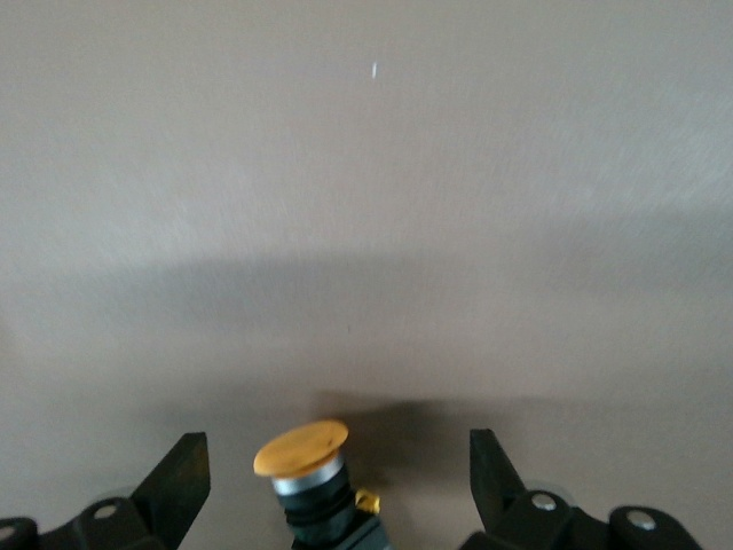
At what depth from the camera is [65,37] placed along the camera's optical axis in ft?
0.647

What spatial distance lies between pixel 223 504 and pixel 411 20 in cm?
23.4

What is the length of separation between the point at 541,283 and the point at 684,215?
0.188 feet

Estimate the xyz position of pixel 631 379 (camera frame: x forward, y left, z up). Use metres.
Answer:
(0.175, -0.104, -0.041)

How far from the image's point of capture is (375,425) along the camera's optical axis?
0.192 metres

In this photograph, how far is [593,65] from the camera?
166mm

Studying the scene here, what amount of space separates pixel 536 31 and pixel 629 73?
3.8 centimetres

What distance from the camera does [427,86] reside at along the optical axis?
17.4cm

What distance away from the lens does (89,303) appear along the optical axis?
21.1 cm

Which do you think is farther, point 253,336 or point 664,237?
point 253,336

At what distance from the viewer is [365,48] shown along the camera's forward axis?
0.580ft

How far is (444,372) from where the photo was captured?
189 mm

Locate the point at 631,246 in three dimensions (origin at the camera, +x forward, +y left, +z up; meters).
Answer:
(0.170, -0.101, 0.012)

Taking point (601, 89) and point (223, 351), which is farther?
point (223, 351)

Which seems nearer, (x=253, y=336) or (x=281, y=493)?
(x=281, y=493)

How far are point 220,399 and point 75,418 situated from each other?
0.084 meters

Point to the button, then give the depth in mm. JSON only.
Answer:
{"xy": [307, 470], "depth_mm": 164}

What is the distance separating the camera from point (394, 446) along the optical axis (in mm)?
192
